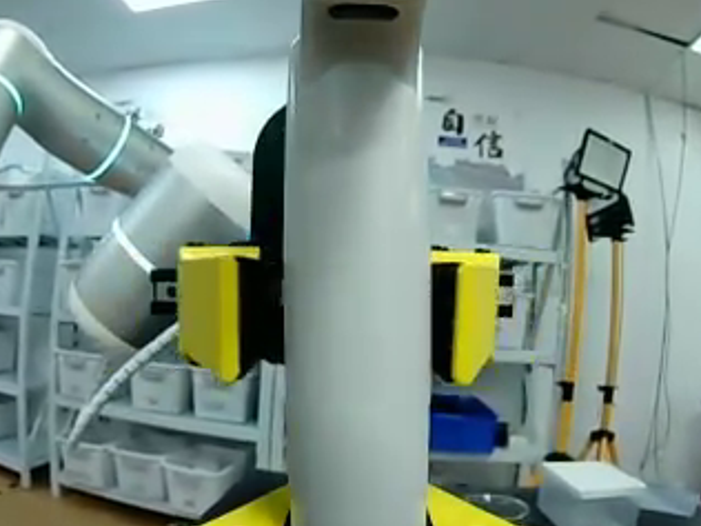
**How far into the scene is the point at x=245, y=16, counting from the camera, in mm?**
Around 2321 millimetres.

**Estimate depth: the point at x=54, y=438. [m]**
Around 1.880 metres.

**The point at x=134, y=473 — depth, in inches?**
Around 70.6 inches.

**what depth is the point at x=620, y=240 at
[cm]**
Around 189.3 centimetres.

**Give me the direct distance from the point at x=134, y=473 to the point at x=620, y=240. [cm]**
Around 245.2 centimetres.

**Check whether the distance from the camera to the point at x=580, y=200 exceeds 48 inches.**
Yep.

